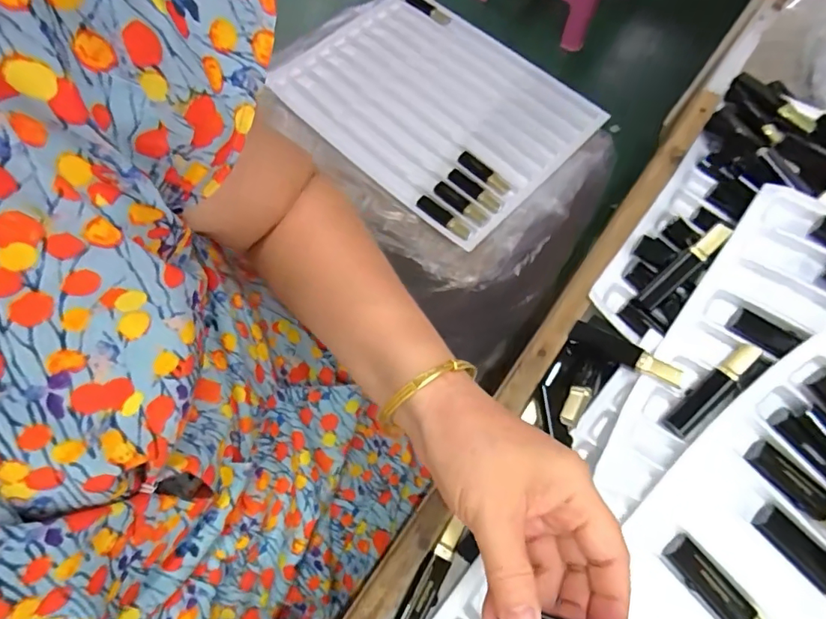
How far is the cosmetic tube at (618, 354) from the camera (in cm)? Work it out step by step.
Opposite edges: (571, 331), (683, 373)
True size ≈ 9.1 cm
Size in the image = √((683 - 571)² + (373 - 331)²) = 120 px
Focal length ≈ 510 px
Depth = focal length × true size / size in the image = 510 × 9.1 / 120 = 38.7 cm
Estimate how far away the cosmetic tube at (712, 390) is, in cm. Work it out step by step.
Opposite edges: (670, 430), (759, 348)
True size ≈ 8.7 cm
Size in the image = √((759 - 670)² + (430 - 348)²) = 121 px
Depth = focal length × true size / size in the image = 510 × 8.7 / 121 = 36.7 cm
